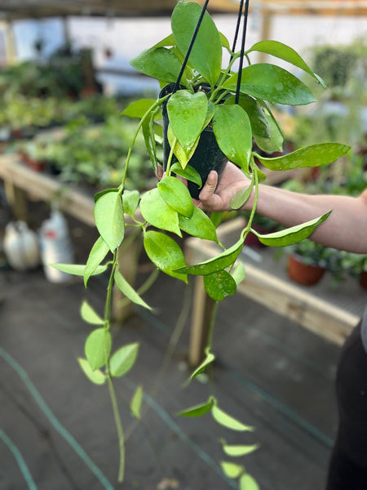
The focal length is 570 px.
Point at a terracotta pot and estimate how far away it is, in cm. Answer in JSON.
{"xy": [303, 271], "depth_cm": 180.1}
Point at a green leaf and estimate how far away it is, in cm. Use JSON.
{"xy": [307, 157], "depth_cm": 89.2}
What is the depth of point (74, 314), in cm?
256.2
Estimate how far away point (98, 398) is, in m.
2.085
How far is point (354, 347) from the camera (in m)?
1.202
